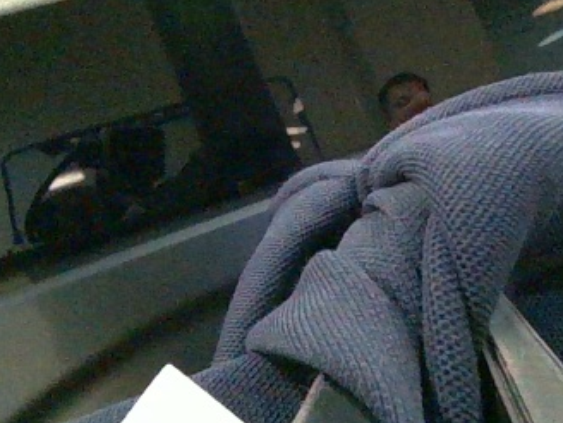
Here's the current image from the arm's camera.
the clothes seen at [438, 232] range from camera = 79mm
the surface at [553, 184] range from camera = 86mm
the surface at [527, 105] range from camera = 101mm
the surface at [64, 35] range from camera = 237mm
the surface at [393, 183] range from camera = 94mm
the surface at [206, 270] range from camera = 261mm
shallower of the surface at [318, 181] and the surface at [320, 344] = The surface at [320, 344]
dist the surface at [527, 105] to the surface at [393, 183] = 26mm
